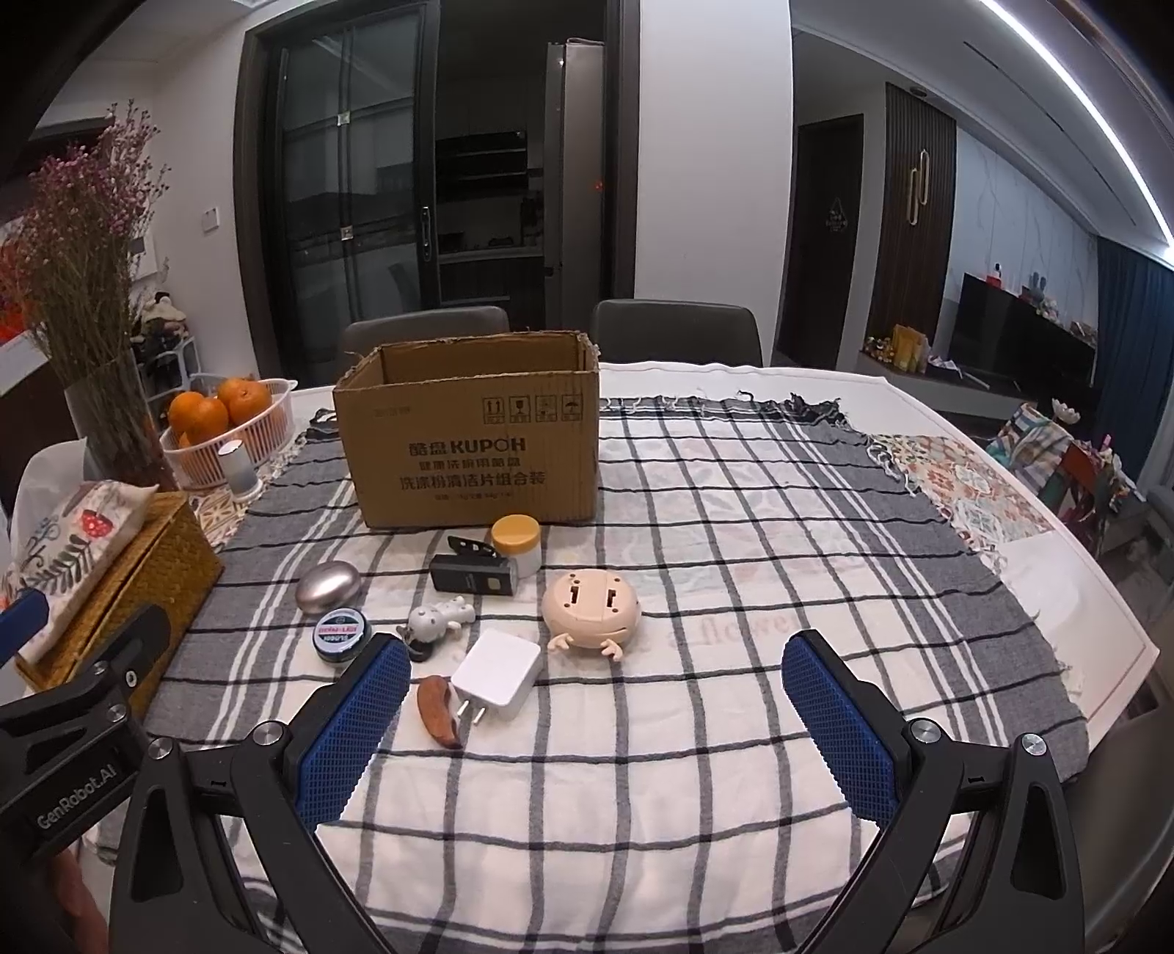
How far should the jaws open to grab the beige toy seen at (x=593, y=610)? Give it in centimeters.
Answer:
6.8 cm
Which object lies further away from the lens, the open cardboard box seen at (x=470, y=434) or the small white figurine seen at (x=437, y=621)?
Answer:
the open cardboard box
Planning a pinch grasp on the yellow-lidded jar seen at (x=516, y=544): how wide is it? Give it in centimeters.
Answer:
3.8 cm
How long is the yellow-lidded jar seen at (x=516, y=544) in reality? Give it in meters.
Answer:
0.055 m
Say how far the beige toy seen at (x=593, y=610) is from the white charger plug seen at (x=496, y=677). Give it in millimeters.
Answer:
79 mm
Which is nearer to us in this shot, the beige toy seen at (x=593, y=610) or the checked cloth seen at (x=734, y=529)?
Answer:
the beige toy
